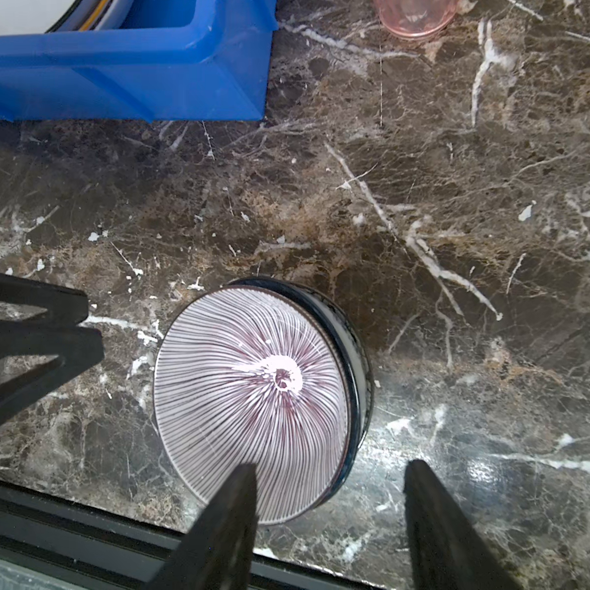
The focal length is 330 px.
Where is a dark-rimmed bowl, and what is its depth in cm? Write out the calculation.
Position in the image: (353, 351)
Opposite edges: (157, 355), (364, 438)
Span in pixels = sqrt((364 - 157)^2 + (438 - 355)^2) = 223 px
Real span: about 12.0 cm
Depth = focal length * real span / span in pixels = 330 * 12.0 / 223 = 17.8 cm
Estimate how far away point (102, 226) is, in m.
0.297
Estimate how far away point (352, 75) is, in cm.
25.4
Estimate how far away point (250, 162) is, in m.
0.269
